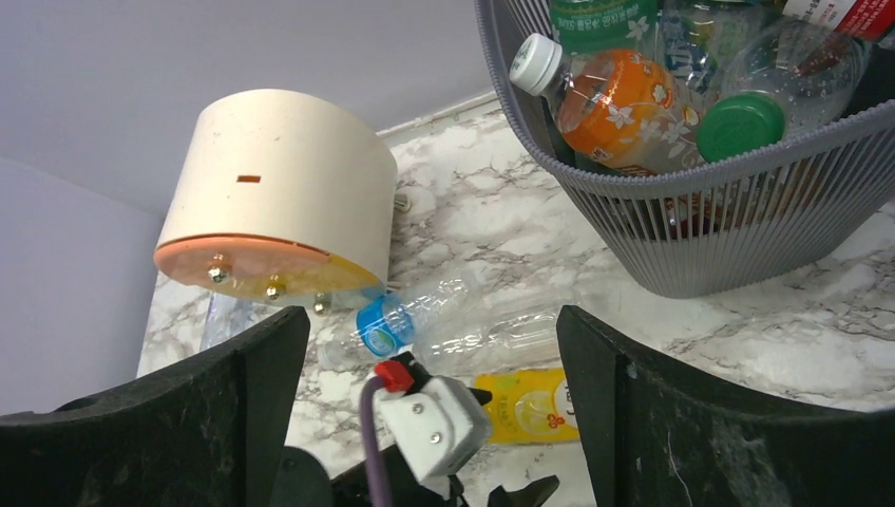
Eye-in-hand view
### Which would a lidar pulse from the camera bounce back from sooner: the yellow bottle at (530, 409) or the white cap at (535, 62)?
the white cap

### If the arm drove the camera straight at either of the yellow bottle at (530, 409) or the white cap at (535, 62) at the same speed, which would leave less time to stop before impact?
the white cap

